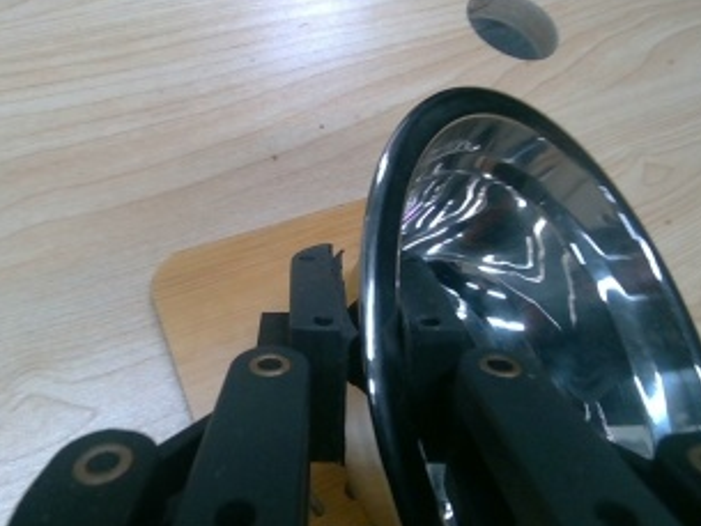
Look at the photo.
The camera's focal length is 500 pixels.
Looking at this photo, is point x=152, y=219 farther from the camera than point x=299, y=81?
no
Camera distance of point x=233, y=155? I need it in inches. A rough figure will do.
approximately 7 inches
Check: point x=663, y=90 nearer than 8 inches to camera?
no
is point x=127, y=256 further away than 3 inches from cam
yes
Range to point x=171, y=122? I need it in inches. A rough figure will do.
approximately 7 inches
Tell me the distance between point x=663, y=90 and point x=171, y=122. I need it in inches. A rough figure will do.
approximately 9 inches
